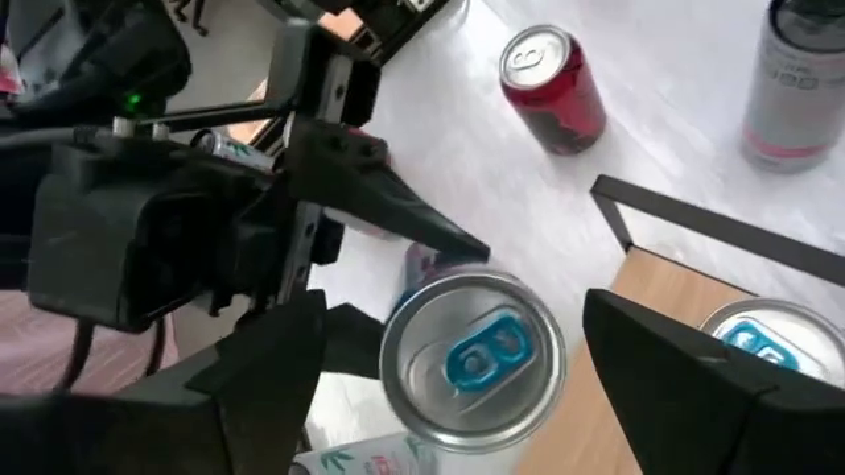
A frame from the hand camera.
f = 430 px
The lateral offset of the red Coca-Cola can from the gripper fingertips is 8 centimeters to the right.
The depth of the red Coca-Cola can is 31 centimeters.
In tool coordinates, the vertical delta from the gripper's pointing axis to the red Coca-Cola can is 5 centimeters up.
